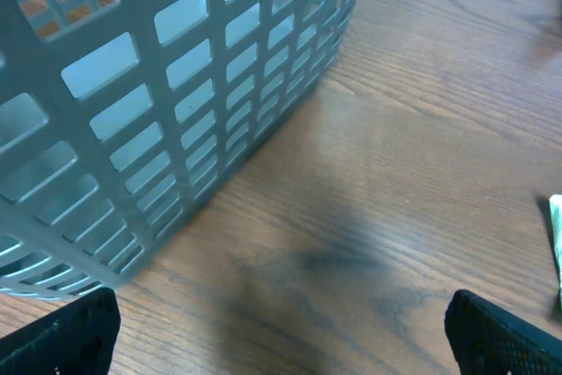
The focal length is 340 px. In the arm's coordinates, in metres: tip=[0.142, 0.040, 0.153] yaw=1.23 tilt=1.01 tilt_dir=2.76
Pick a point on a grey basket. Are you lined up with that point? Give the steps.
Grey basket: pixel (117, 98)
Going straight down, the gripper lands at: (262, 358)
Error right in the picture ≈ -0.059 m
Error up in the picture ≈ 0.069 m
Picture right, in the arm's axes = (cos(yaw), sin(yaw)) = (cos(1.23), sin(1.23)) = (0.334, 0.942)
Picture up, in the arm's axes = (-sin(yaw), cos(yaw)) = (-0.942, 0.334)
Move = error right × picture right + error up × picture up = -0.059 × (0.334, 0.942) + 0.069 × (-0.942, 0.334) = (-0.085, -0.033) m
New position = tip + move = (0.142, 0.040) + (-0.085, -0.033) = (0.057, 0.007) m
Length of the move = √((-0.085)² + (-0.033)²) = 0.091 m
Lined up (within 0.02 m)? 0.091 ≥ 0.02, so no
